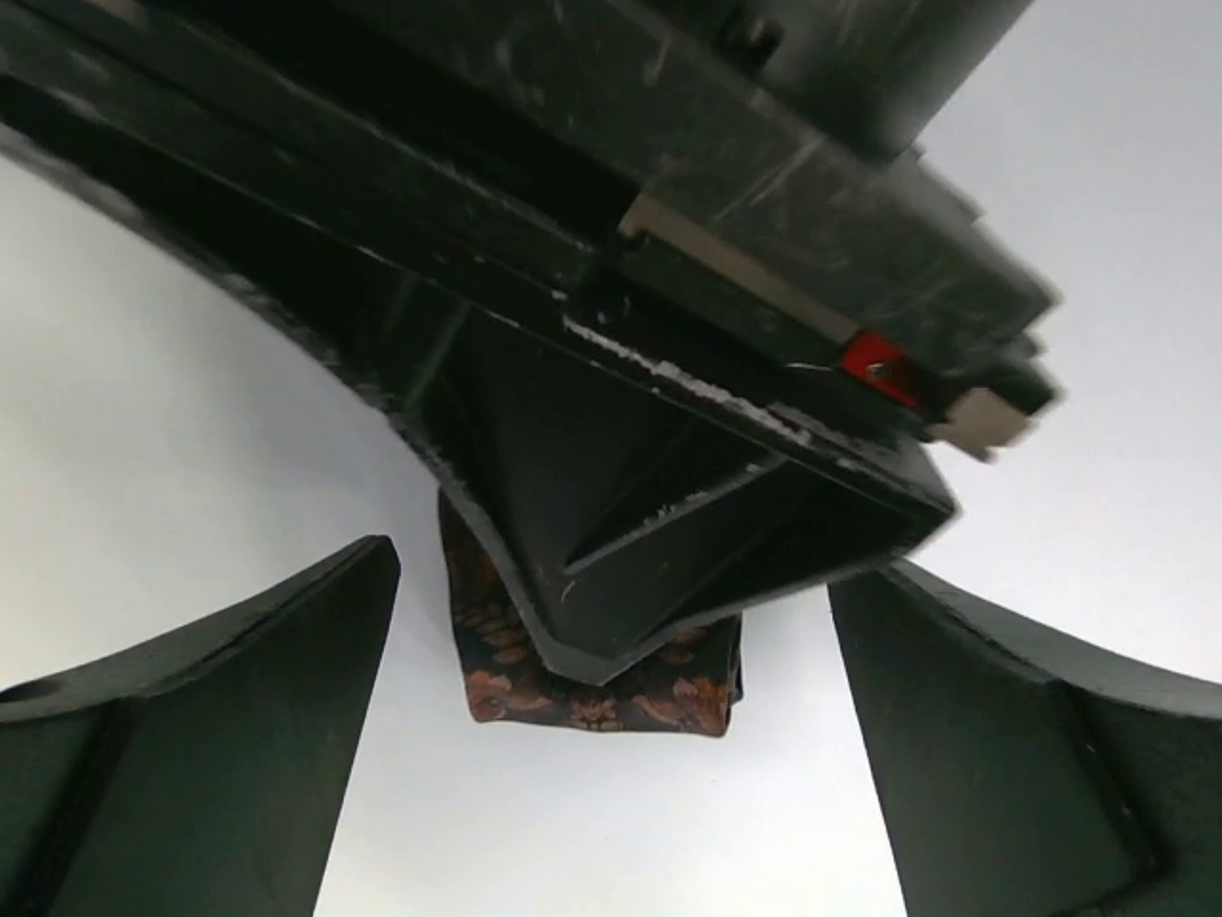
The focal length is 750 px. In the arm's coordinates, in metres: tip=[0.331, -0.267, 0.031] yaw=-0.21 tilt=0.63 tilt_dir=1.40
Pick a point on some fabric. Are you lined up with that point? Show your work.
Fabric: at (684, 688)
Going straight down, the gripper lands at: (608, 553)
Offset right in the picture ~ 0.015 m
Offset up in the picture ~ -0.022 m
Picture right, in the arm's axes = (cos(yaw), sin(yaw)) = (cos(-0.21), sin(-0.21)) = (0.978, -0.208)
Picture up, in the arm's axes = (-sin(yaw), cos(yaw)) = (0.208, 0.978)
Move = offset right * picture right + offset up * picture up = 0.015 * (0.978, -0.208) + (-0.022) * (0.208, 0.978) = (0.010, -0.025) m
Goal = tip + move = (0.331, -0.267) + (0.010, -0.025) = (0.341, -0.292) m
Length of the move = sqrt(0.010**2 + (-0.025)**2) = 0.027 m
Lined up (within 0.02 m)? 0.027 >= 0.02, so no
